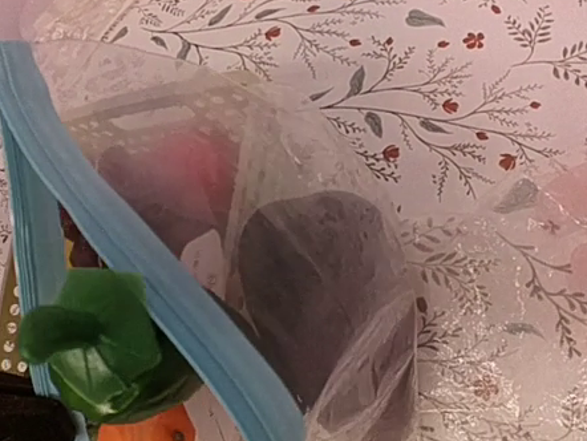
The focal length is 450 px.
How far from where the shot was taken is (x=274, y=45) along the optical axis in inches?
14.55

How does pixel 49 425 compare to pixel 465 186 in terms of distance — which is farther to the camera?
pixel 465 186

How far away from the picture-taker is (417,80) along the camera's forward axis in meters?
0.305

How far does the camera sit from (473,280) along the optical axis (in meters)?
0.250

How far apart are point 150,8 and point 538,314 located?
0.491 m

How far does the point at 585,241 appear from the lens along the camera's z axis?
229mm

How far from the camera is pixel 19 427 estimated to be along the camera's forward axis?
0.088m

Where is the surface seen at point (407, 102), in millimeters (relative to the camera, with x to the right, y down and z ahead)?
(79, -82, 303)

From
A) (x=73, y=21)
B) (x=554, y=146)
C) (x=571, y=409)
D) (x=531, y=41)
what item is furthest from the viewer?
(x=73, y=21)

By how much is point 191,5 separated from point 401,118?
0.910 ft

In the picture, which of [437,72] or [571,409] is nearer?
[571,409]

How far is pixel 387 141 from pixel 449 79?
6.5 centimetres

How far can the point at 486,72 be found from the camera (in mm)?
286

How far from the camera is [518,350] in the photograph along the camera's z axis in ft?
0.742

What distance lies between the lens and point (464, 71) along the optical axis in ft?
0.962

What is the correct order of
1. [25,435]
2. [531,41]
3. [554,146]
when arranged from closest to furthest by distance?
[25,435]
[554,146]
[531,41]

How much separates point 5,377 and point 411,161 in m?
0.258

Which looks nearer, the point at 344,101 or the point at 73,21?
the point at 344,101

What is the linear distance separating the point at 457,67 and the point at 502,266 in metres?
0.144

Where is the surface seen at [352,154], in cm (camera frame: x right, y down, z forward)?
(4.0, -4.5, 30.6)

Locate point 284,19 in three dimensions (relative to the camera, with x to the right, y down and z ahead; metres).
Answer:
(-0.006, -0.179, 0.376)

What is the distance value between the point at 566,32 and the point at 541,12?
2.6cm

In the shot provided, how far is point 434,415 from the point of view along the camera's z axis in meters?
0.233
